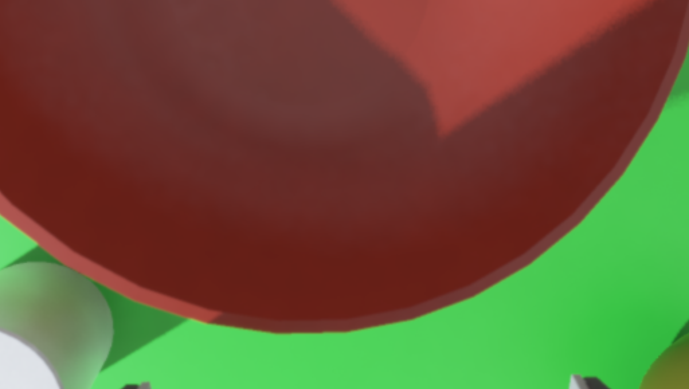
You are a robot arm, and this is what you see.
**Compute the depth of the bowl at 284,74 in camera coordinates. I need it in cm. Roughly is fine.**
17

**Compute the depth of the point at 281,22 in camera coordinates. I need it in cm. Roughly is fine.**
17

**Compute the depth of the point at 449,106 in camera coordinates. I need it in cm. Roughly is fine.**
17

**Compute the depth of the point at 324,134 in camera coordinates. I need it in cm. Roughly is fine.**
17

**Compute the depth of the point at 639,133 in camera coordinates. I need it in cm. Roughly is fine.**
14

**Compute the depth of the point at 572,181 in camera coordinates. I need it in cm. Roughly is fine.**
14

